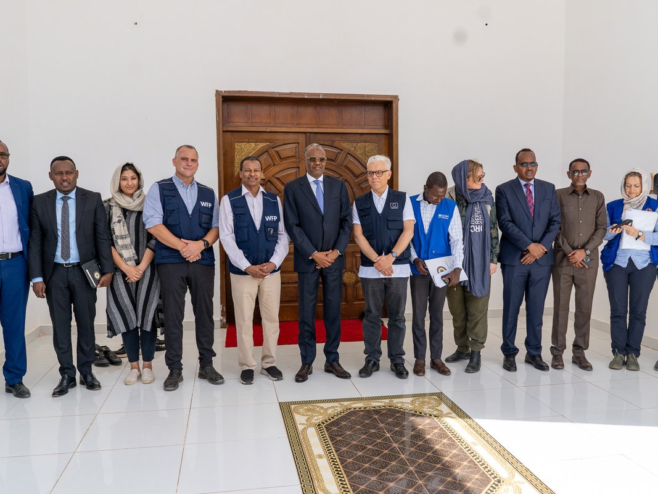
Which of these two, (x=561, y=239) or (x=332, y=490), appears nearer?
(x=332, y=490)

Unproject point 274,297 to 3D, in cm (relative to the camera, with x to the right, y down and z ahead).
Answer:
(-41, 38, 403)

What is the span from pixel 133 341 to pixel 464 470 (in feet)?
8.62

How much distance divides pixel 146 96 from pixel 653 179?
16.1ft

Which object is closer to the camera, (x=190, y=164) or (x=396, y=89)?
(x=190, y=164)

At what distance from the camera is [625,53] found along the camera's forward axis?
17.0ft

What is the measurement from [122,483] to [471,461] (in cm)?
172

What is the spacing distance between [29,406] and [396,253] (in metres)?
2.68

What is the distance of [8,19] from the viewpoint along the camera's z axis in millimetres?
4831

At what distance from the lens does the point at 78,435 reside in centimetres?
308

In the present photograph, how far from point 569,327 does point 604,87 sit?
2.55 meters

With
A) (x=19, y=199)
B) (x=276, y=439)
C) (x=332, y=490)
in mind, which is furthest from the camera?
(x=19, y=199)

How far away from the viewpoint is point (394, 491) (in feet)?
8.07

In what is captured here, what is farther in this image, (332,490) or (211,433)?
(211,433)

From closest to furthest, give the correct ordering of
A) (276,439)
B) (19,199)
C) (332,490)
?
(332,490)
(276,439)
(19,199)

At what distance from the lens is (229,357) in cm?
469

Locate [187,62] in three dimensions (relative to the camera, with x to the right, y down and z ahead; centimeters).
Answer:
(-144, -188, 545)

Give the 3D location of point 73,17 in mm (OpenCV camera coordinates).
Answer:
(-2502, -2246, 5268)

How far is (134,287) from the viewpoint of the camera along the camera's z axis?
3973 millimetres

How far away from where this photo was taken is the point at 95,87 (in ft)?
17.5

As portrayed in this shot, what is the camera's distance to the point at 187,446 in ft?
9.60

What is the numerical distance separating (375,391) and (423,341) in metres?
0.60

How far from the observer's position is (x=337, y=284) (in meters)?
4.00
